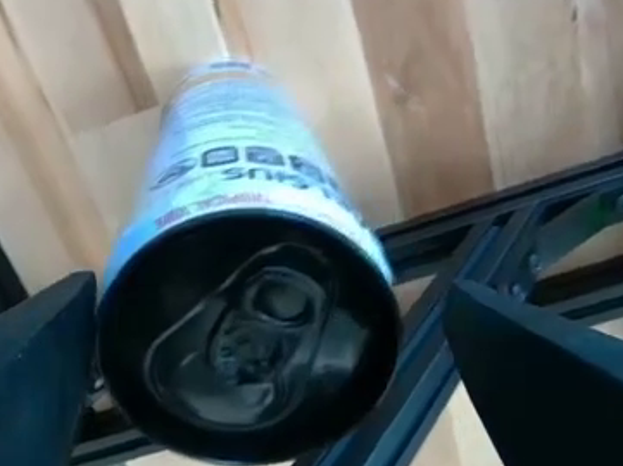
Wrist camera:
Query: hand left of the light wood board @ (475, 25)? Write 1 for yes and 0 for no.
Result: 1
Query: Against the can @ (249, 323), is the light wood board @ (475, 25) positioned right or left in this shot?
Result: right
Query: i need to know: does the can @ (249, 323) go farther from the camera or closer to the camera when it's moved to the light wood board @ (475, 25)?
Result: farther
Query: The light wood board @ (475, 25) remains still. In the picture, must the can @ (249, 323) travel down or up to get to it?
Result: up
